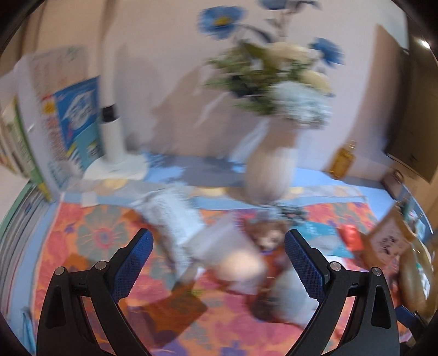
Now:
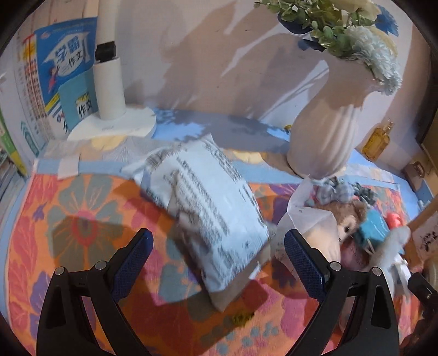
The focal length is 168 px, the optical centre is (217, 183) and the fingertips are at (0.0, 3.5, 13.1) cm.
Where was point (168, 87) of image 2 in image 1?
[156, 137]
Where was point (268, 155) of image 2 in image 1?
[230, 189]
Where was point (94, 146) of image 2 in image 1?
[106, 185]
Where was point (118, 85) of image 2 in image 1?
[120, 139]
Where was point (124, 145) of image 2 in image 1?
[128, 185]
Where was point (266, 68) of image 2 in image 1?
[229, 118]
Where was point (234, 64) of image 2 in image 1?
[204, 117]
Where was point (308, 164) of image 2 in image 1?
[258, 194]
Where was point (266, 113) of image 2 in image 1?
[233, 153]
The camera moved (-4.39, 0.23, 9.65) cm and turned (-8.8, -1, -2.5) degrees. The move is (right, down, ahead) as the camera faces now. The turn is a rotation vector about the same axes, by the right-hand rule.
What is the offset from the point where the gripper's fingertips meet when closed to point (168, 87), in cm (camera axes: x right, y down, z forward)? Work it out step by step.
In image 1: (156, 137)
Lens distortion: too large to triangulate
Estimated depth ≈ 25.9 cm
Right of the camera ≈ -8.8 cm
Down from the camera ≈ -17.2 cm
From the fingertips = (right, down, depth) - fingertips = (-8.8, -17.2, 25.9) - (0.0, 3.5, 13.1) = (-8.8, -20.7, 12.8) cm
Between the fingers? no
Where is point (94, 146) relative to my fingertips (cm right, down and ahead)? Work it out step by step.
In image 1: (106, 185)
Lens distortion: too large to triangulate
Estimated depth ≈ 17.1 cm
Right of the camera ≈ -15.8 cm
Down from the camera ≈ -4.7 cm
From the fingertips = (right, down, depth) - fingertips = (-15.8, -4.7, 17.1) - (0.0, 3.5, 13.1) = (-15.8, -8.2, 4.0) cm
Between the fingers? no
